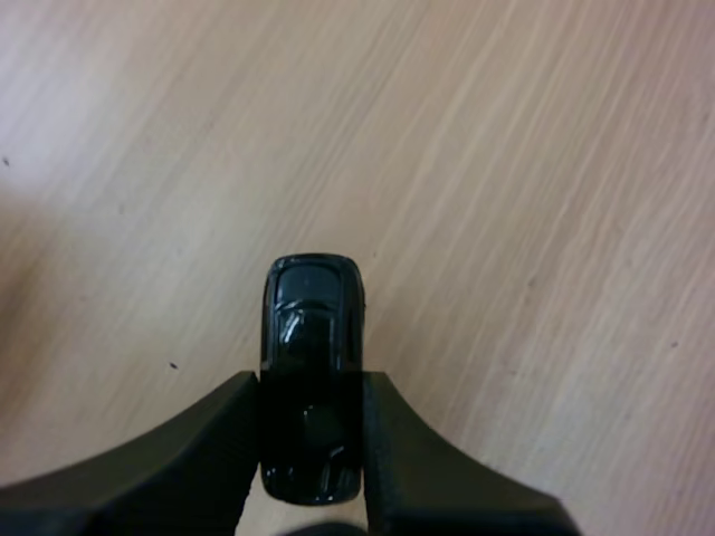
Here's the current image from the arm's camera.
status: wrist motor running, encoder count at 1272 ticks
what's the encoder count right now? 1272 ticks
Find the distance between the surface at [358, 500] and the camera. approx. 14.0cm
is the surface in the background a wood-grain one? yes, it has wood grain
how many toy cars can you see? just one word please one
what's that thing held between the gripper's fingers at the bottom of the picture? a shiny black toy car
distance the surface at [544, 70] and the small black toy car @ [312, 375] approx. 14.5cm
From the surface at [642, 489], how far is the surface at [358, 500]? approx. 9.5cm
